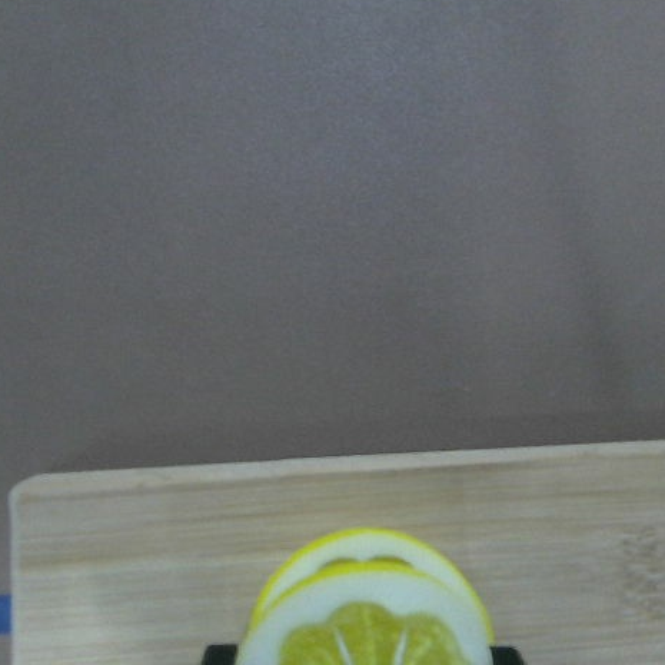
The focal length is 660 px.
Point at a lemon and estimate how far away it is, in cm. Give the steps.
Position in the image: (375, 611)
Opposite edges: (265, 612), (478, 612)
Size in pixels = 478 - 265 = 213 px
Physical size ≈ 4.6 cm
Depth = focal length × physical size / size in pixels = 660 × 4.6 / 213 = 14.3 cm
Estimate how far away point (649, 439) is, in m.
0.188
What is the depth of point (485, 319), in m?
0.188
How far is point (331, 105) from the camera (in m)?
0.189
